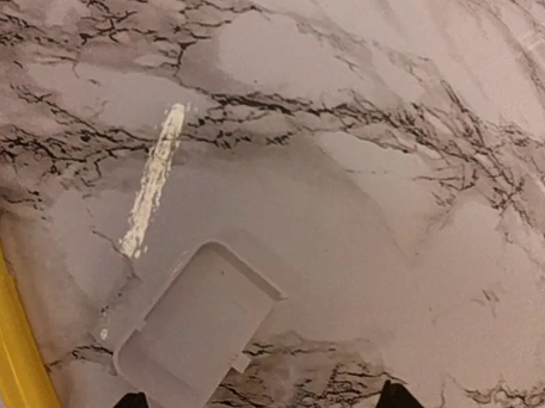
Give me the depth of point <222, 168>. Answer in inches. 6.1 inches
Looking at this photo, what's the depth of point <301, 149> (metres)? 0.167 metres
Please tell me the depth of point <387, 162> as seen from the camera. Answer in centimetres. 18.1 centimetres
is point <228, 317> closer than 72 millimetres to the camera no
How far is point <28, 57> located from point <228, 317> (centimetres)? 12.8 centimetres
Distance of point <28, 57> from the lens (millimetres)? 137 millimetres
